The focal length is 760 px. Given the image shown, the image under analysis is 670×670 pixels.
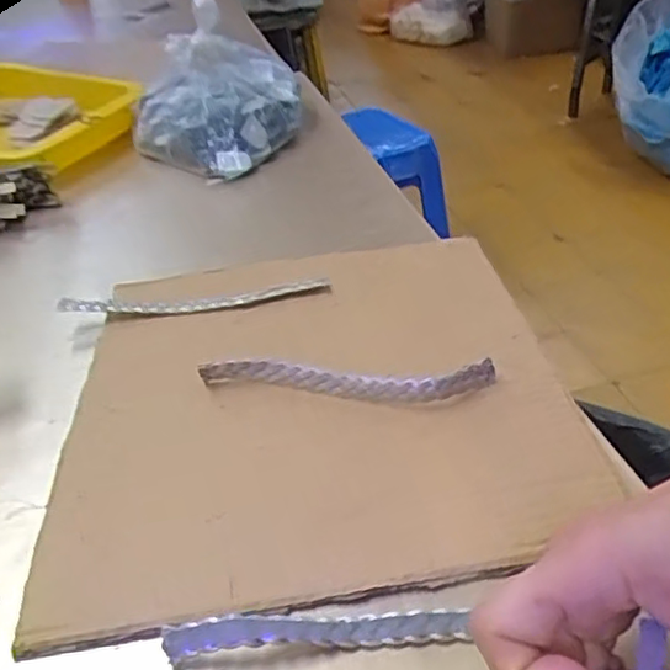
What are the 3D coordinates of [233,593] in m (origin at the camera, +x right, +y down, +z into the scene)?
(-0.042, 0.107, 0.317)

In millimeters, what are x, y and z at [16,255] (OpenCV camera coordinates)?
(-251, -63, 608)

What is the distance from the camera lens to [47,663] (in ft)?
1.007

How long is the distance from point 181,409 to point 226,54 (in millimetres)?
430

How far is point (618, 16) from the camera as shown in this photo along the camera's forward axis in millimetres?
2425

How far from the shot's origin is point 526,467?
14.07 inches

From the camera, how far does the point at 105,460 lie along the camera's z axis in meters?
0.389

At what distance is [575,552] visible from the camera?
22.8 centimetres

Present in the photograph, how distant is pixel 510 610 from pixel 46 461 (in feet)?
0.863

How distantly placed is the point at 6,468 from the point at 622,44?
2.162 meters

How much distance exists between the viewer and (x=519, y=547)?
0.320m

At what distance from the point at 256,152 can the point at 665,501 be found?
1.713 feet

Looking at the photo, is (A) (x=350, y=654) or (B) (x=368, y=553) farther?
(B) (x=368, y=553)

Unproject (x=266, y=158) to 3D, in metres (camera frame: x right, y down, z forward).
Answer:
(-0.061, -0.158, 0.684)

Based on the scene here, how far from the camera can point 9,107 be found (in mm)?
809

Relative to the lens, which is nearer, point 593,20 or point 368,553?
point 368,553

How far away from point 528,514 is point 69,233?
45.7cm

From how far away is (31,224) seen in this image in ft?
2.093

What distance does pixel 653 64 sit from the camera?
2.096 metres

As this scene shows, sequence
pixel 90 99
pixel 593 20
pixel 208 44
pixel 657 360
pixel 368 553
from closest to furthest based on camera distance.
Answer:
pixel 368 553 < pixel 208 44 < pixel 90 99 < pixel 657 360 < pixel 593 20

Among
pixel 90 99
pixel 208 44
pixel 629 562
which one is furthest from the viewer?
pixel 90 99

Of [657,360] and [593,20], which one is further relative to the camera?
[593,20]

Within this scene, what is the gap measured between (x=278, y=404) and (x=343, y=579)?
0.119 m
